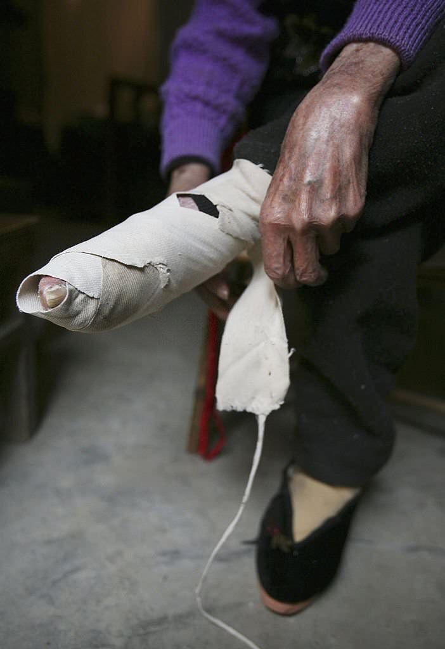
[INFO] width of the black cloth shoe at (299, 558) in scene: 73mm.
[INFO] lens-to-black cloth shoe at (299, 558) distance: 738mm.
